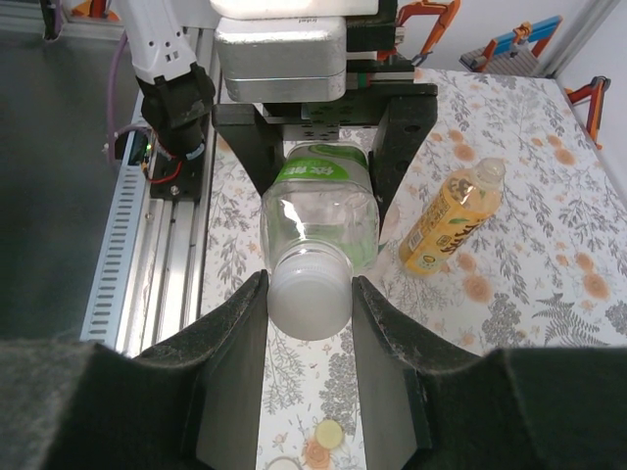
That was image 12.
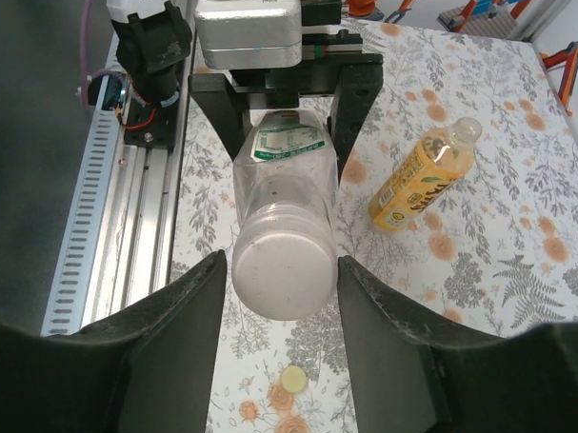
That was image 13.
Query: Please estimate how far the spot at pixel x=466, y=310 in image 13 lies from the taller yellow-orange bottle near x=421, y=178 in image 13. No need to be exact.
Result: approximately 9 in
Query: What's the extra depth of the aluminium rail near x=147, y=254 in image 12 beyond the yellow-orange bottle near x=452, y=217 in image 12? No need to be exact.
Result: approximately 4 in
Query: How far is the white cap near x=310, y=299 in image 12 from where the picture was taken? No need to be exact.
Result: approximately 5 in
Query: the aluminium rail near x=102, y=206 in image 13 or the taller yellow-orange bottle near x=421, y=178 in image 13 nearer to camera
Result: the taller yellow-orange bottle
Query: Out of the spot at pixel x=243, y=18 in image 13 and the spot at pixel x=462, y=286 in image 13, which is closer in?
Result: the spot at pixel x=243, y=18 in image 13
